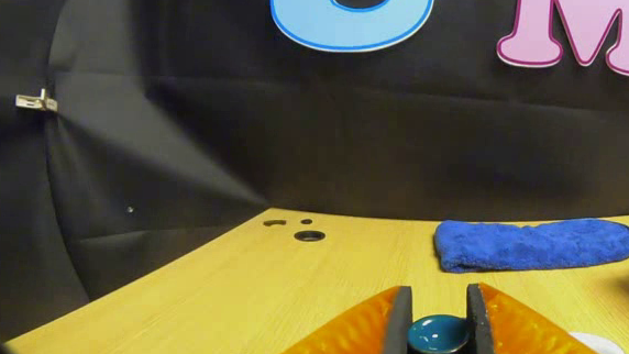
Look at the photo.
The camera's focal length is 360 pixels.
Input: What's the camera depth reading for the spot at pixel (x=488, y=167)? Write numbers in words.
Output: Fifty-eight centimetres
Input: What's the camera depth reading for the spot at pixel (x=449, y=342)? Write numbers in words.
Output: Eleven centimetres
Input: What's the camera depth reading for the spot at pixel (x=607, y=190)? Write numbers in words.
Output: Fifty-two centimetres
Input: What's the camera depth reading for the spot at pixel (x=554, y=290)? Write numbers in words.
Output: Thirty-five centimetres
Input: What's the camera depth reading for the spot at pixel (x=411, y=246)? Write numbers in words.
Output: Fifty-seven centimetres
Input: What's the camera depth reading for the spot at pixel (x=277, y=4)? Write numbers in words.
Output: Fifty-five centimetres
